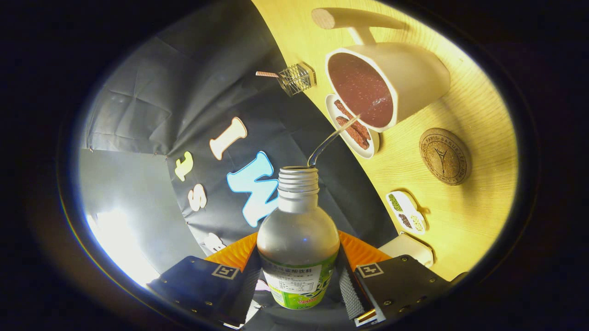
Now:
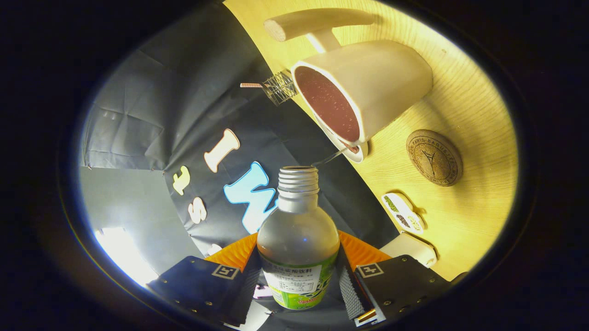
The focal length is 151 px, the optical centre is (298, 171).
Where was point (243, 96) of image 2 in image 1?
[254, 86]
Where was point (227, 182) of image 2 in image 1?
[230, 170]
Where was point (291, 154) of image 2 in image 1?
[298, 146]
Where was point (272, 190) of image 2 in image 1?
[276, 181]
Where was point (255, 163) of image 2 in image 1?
[260, 153]
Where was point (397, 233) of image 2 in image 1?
[396, 234]
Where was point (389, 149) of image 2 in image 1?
[400, 146]
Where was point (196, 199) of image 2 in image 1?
[197, 186]
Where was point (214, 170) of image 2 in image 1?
[219, 157]
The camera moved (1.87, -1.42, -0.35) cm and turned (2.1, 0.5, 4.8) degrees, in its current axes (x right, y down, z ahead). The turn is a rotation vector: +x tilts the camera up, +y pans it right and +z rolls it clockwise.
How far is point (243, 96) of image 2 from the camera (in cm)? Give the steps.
Same point in image 1: (254, 86)
Lens distortion: too large to triangulate
Depth: about 78.5 cm
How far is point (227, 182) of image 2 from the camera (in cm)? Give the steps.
Same point in image 1: (230, 170)
Lens distortion: too large to triangulate
Depth: about 77.3 cm
